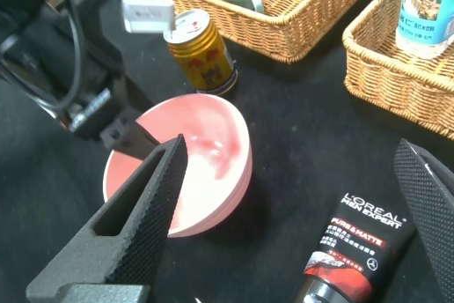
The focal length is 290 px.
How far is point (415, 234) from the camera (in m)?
0.251
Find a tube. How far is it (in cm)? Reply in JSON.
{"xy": [368, 233], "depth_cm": 24.2}
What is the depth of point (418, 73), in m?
0.250
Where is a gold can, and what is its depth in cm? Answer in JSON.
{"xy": [195, 42], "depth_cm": 32.7}
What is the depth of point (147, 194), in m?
0.090
